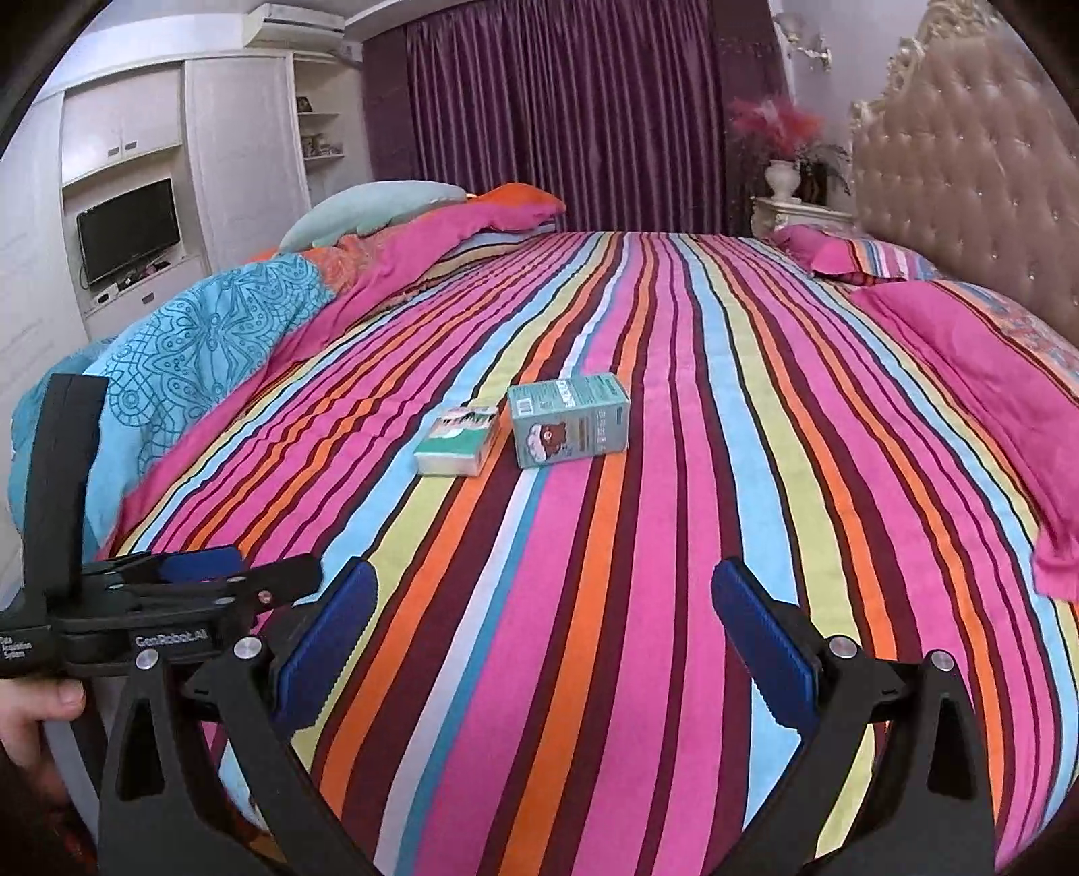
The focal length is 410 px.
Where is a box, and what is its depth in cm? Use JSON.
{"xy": [574, 418], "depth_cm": 29.2}
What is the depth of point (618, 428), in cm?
30.0
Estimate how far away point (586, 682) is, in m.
0.175
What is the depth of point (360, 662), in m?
0.188
